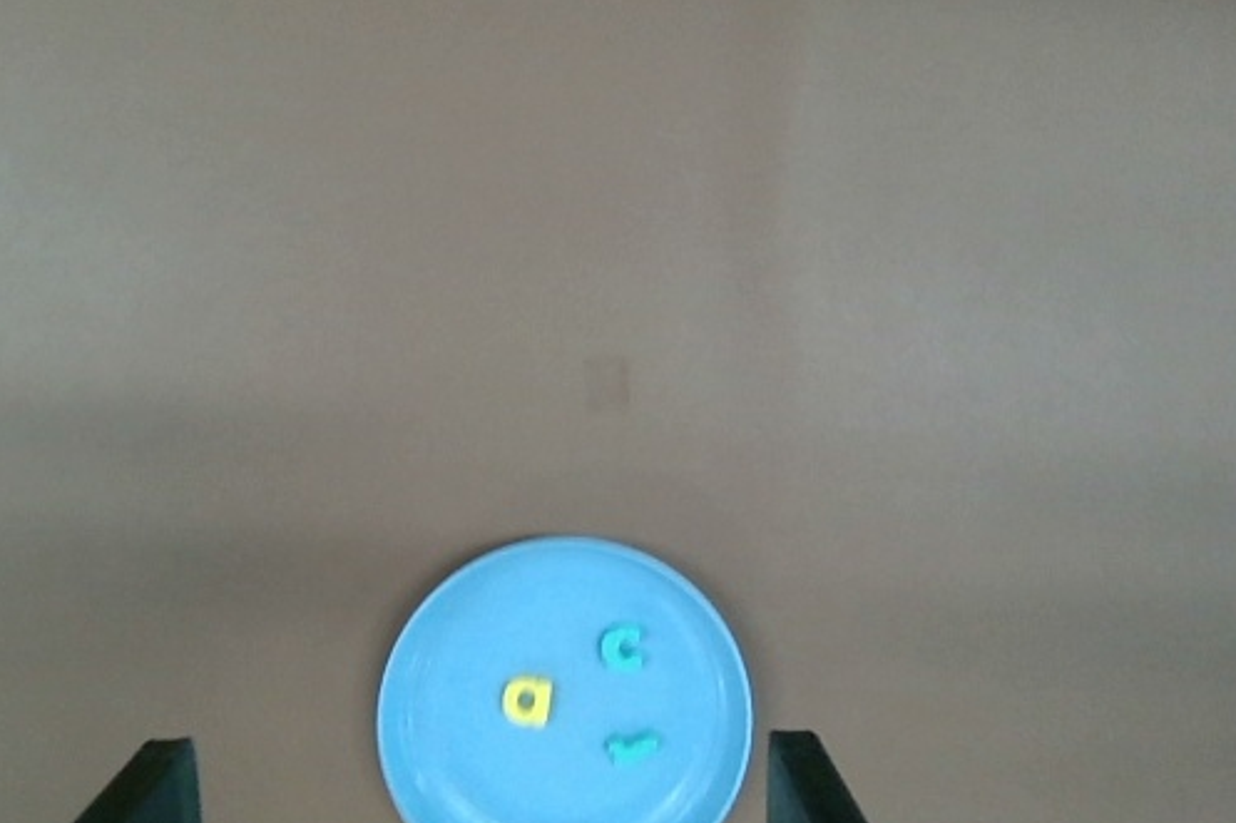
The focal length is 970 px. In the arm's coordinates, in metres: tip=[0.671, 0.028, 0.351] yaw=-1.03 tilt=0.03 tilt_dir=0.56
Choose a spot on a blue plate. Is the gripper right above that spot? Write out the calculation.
Blue plate: at (568, 699)
Where the gripper would land: (533, 472)
Error right in the image ≈ 0.017 m
Error up in the image ≈ -0.126 m
Image right, in the arm's axes = (cos(yaw), sin(yaw)) = (cos(-1.03), sin(-1.03)) = (0.515, -0.857)
Image up, in the arm's axes = (-sin(yaw), cos(yaw)) = (0.857, 0.515)
Move = error right × image right + error up × image up = 0.017 × (0.515, -0.857) + (-0.126) × (0.857, 0.515) = (-0.099, -0.079) m
New position = tip + move = (0.671, 0.028) + (-0.099, -0.079) = (0.572, -0.051) m
Distance to move = √((-0.099)² + (-0.079)²) = 0.127 m
Lined up (within 0.02 m)? 0.127 ≥ 0.02, so no
